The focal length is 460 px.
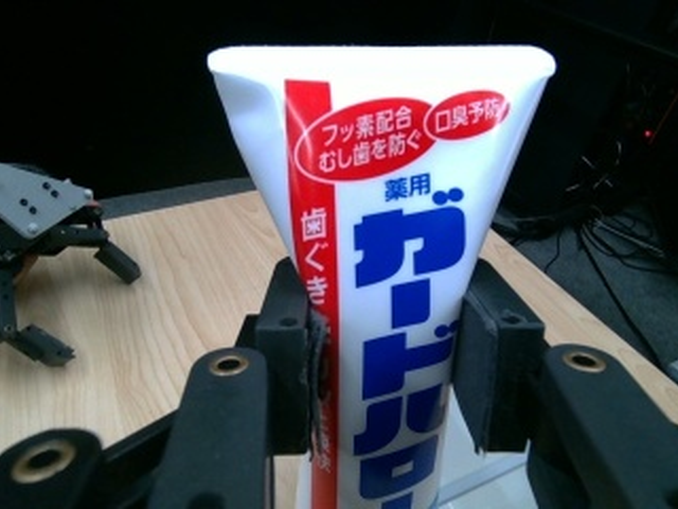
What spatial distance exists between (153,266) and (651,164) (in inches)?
85.72

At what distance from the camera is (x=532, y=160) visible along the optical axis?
1713 millimetres

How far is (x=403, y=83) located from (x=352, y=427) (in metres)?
0.065

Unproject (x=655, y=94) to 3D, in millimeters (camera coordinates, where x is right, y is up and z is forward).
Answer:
(1224, 618, 1754)

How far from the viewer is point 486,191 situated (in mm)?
78

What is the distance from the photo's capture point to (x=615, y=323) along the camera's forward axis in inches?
58.42

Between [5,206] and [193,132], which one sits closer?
[5,206]

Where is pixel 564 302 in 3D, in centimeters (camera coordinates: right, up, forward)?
(23.3, -4.9, 47.3)

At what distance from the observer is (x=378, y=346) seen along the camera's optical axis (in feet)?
0.281

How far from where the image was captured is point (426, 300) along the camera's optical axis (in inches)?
3.29

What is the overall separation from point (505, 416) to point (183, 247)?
43.3 cm

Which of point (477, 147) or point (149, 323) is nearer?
point (477, 147)

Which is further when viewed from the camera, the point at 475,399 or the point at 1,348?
the point at 1,348

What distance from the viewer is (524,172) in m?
1.750

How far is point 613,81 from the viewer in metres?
1.441

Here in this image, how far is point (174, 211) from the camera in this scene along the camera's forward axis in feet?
1.669

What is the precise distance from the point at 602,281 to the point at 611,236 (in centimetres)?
32.8

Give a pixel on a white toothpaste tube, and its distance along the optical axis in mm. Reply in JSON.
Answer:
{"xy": [393, 232], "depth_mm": 77}
